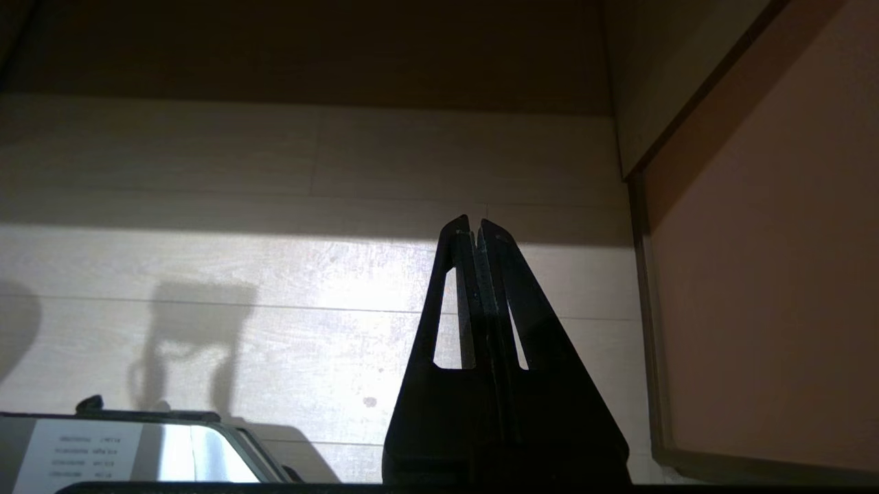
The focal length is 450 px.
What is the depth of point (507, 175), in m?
0.79
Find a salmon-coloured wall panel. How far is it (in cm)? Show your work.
Position in the image: (762, 289)
Edge pixels: (759, 38), (759, 458)
Size in the image = 458 - 38 = 420 px
Actual size ≈ 44.6 cm
Distance from the camera = focal length × actual size / size in the image = 450 × 44.6 / 420 = 47.8 cm
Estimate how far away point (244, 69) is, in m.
0.85
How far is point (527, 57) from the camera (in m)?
0.88
